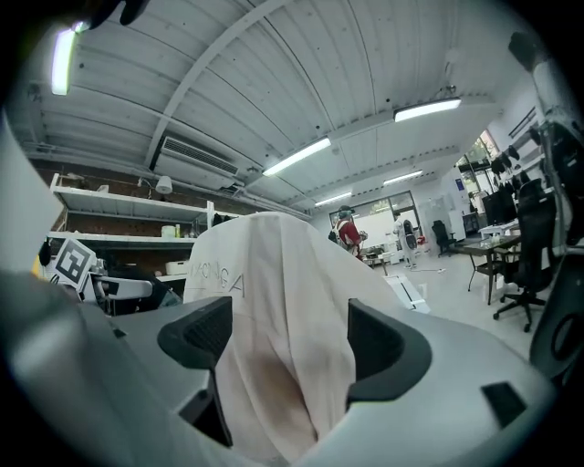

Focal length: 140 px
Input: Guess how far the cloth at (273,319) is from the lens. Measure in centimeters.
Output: 14 cm
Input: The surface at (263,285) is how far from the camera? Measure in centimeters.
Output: 15 cm
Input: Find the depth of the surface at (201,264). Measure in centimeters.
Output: 20 cm
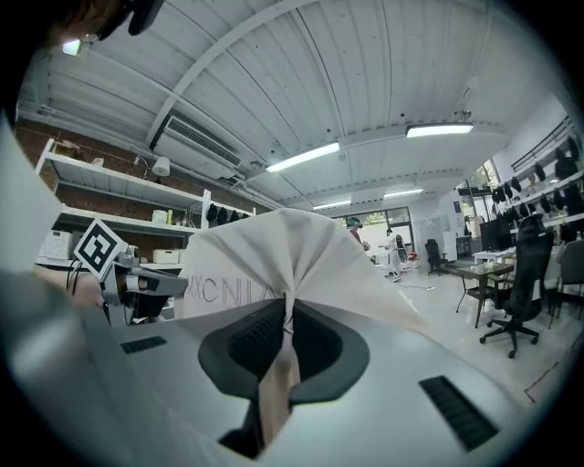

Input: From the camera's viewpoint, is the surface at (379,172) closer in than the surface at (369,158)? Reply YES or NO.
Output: NO
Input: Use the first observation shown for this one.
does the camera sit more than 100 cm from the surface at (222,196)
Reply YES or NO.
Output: YES
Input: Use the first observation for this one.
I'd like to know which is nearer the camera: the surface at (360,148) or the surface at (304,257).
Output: the surface at (304,257)
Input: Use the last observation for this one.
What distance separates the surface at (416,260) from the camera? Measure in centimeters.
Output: 394 cm
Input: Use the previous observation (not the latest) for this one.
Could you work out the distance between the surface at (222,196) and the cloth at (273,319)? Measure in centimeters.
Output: 321 cm
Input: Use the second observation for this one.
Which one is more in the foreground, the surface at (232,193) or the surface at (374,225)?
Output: the surface at (232,193)
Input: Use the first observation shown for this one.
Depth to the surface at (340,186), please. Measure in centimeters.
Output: 387 cm
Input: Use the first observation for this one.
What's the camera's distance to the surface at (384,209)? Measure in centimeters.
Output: 431 cm
